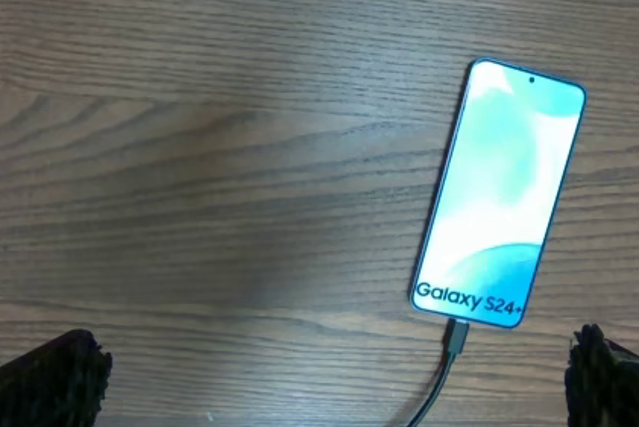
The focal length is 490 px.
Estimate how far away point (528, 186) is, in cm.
30.5
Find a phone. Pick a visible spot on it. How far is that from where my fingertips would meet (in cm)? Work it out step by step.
Where the fingertips would meet: pixel (338, 359), depth ≈ 9.5 cm
Phone: pixel (521, 107), depth ≈ 29.8 cm
Ahead = object depth - fingertip depth = 29.8 - 9.5 = 20.3 cm
Right of the fingertips ≈ 10.9 cm
Down from the fingertips ≈ -8.1 cm
Distance = sqrt(ahead^2 + right^2 + down^2) = sqrt(20.3^2 + 10.9^2 + (-8.1)^2) = 24.4 cm
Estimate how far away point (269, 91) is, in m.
0.291
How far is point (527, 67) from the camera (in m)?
0.304
